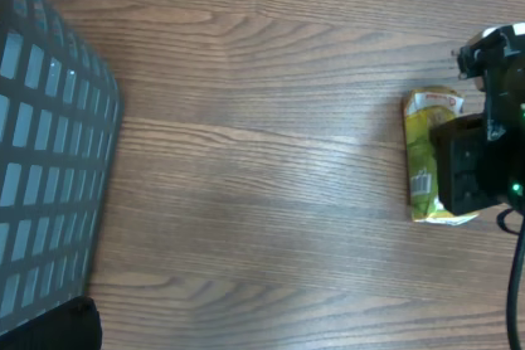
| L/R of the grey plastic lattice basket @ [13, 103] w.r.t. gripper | Left. |
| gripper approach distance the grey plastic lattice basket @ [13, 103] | 6 in. |
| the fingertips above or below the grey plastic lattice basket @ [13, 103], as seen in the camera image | Below. |
